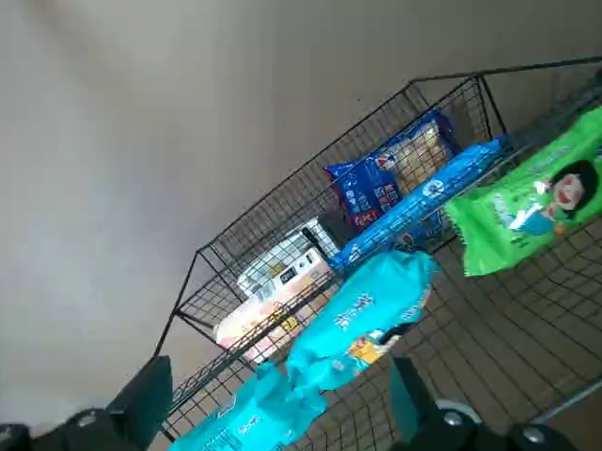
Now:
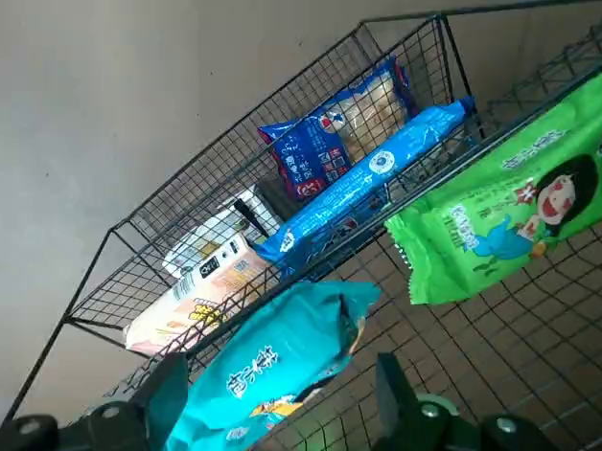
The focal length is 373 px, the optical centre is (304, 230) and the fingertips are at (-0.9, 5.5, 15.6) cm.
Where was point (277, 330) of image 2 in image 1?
[372, 282]
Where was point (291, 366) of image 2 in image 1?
[383, 306]
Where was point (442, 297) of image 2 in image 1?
[488, 268]
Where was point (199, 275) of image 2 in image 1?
[280, 281]
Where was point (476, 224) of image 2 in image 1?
[511, 207]
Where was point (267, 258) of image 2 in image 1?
[336, 268]
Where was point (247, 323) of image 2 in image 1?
[349, 279]
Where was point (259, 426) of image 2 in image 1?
[351, 369]
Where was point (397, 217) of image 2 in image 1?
[453, 204]
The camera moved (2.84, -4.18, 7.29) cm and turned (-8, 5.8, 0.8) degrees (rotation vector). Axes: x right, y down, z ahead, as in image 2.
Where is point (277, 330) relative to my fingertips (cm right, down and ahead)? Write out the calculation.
Match in image 1: (372, 282)
Lens distortion: small
With the camera's turn undone = (372, 282) rotated by (8, -5.8, -0.8) degrees = (333, 229)
Shift in y = 229 − 330 = -101 px
Pixels from centre = 229 − 230 = -1 px
Depth = (focal length × move down − pixels from centre × move ahead) / shift = (373 × (-4.18) − (-1) × 7.29) / (-101) = (-1559.14 − (-7.29)) / (-101) = -1551.85 / (-101) = 15.4 cm
Right of the camera = (x − centre x) × depth / focal length = (277 − 304) × 15.4 / 373 = -1.1 cm
Down from the camera = (y − centre y) × depth / focal length = (330 − 230) × 15.4 / 373 = 4.1 cm
Offset = (right, down, depth) − fingertips = (-1.1, 4.1, 15.4) − (-0.9, 5.5, 15.6) = (-0.2, -1.4, -0.2) cm
If I closed now, would that point be between the fingertips? maybe
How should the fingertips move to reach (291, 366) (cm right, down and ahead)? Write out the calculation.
Match in image 1: (383, 306)
Lens distortion: small
With the camera's turn undone = (383, 306) rotated by (8, -5.8, -0.8) degrees = (344, 251)
Shift in y = 251 − 366 = -115 px
Pixels from centre = 251 − 230 = 21 px
Depth = (focal length × move down − pixels from centre × move ahead) / shift = (373 × (-4.18) − 21 × 7.29) / (-115) = (-1559.14 − 153.09) / (-115) = -1712.23 / (-115) = 14.9 cm
Right of the camera = (x − centre x) × depth / focal length = (291 − 304) × 14.9 / 373 = -0.5 cm
Down from the camera = (y − centre y) × depth / focal length = (366 − 230) × 14.9 / 373 = 5.4 cm
Offset = (right, down, depth) − fingertips = (-0.5, 5.4, 14.9) − (-0.9, 5.5, 15.6) = (0.4, -0.1, -0.7) cm
If I closed now, would that point be between the fingertips? yes
